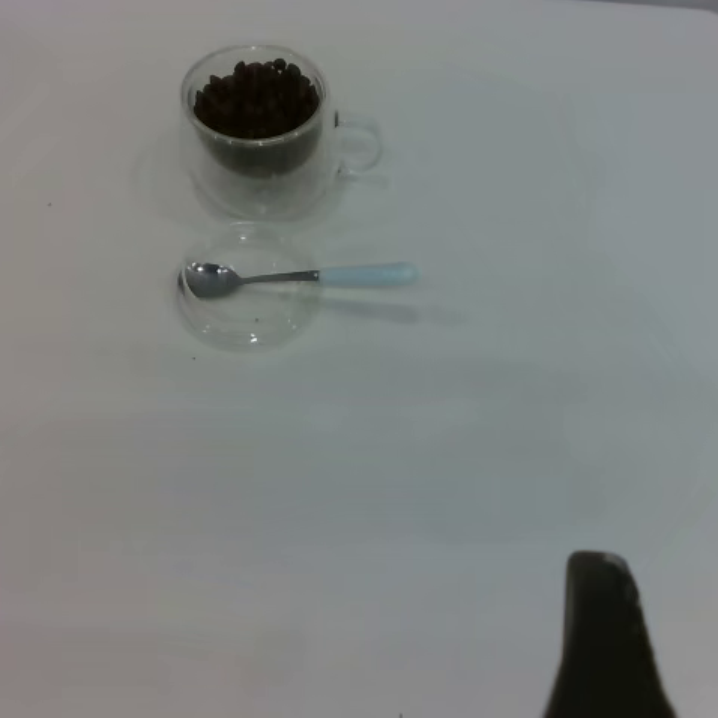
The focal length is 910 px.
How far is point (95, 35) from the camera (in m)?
0.644
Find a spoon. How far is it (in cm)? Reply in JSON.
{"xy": [208, 278], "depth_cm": 55.0}
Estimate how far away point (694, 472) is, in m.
0.515
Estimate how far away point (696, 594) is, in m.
0.479
